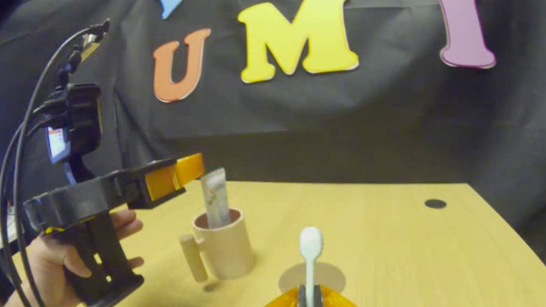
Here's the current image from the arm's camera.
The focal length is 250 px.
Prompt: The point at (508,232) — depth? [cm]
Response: 28.2

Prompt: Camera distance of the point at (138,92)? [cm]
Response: 109.9

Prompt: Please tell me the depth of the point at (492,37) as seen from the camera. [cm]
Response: 37.3

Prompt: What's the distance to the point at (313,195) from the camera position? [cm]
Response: 64.6

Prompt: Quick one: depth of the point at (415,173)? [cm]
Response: 60.9

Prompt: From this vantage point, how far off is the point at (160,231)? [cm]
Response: 52.9

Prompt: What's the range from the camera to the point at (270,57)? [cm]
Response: 72.9

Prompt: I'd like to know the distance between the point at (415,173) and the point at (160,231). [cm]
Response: 70.6

